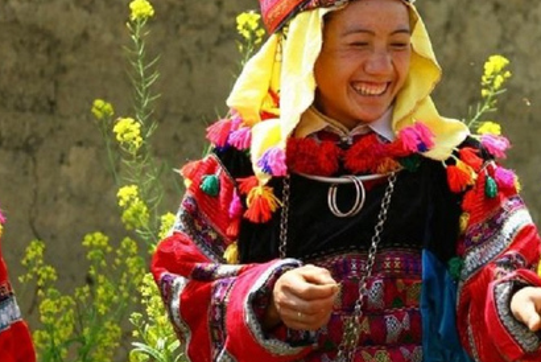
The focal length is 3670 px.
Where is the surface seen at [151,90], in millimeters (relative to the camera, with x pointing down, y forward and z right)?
(-312, 12677, -412)

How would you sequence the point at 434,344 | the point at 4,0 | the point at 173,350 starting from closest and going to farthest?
the point at 434,344 < the point at 173,350 < the point at 4,0

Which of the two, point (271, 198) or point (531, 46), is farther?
point (531, 46)

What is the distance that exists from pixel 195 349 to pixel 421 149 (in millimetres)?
667

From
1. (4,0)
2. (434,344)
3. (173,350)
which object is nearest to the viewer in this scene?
(434,344)

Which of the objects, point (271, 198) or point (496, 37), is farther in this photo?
point (496, 37)

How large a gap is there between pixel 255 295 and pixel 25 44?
188 inches

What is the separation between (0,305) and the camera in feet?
27.4

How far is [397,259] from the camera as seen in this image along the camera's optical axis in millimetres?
7956

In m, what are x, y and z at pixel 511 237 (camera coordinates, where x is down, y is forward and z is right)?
(0.12, 7.86, 0.52)

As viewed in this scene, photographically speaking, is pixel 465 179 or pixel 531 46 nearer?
pixel 465 179

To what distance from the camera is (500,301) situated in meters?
7.60

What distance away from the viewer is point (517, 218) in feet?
26.0

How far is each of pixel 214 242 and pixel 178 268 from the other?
0.42ft

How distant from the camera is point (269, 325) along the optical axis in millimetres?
7856

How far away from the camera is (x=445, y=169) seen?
8.13 meters

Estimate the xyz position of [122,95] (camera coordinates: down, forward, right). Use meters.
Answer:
(-0.29, 12.64, -0.51)

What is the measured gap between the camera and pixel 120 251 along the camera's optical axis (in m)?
11.7

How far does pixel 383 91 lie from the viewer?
320 inches

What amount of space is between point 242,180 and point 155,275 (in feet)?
1.11

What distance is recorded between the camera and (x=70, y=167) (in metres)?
12.6

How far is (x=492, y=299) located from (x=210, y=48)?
5270mm

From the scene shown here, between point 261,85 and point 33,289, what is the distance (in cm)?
408
